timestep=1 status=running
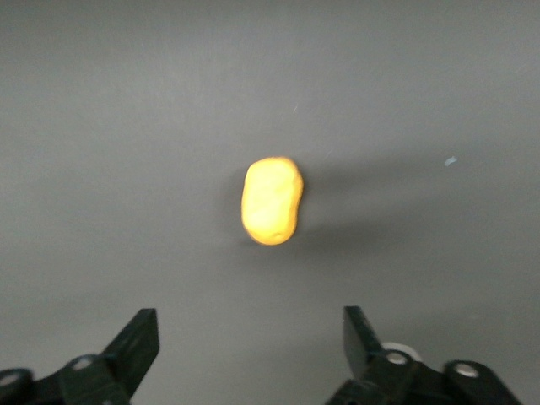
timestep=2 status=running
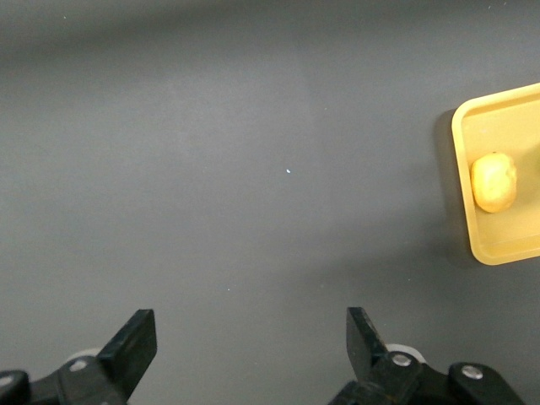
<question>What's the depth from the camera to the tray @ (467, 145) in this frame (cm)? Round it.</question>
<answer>Roughly 52 cm</answer>
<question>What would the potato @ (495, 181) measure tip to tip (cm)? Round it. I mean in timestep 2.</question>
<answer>Roughly 9 cm</answer>
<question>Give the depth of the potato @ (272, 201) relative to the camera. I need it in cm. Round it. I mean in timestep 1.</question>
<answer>Roughly 32 cm</answer>
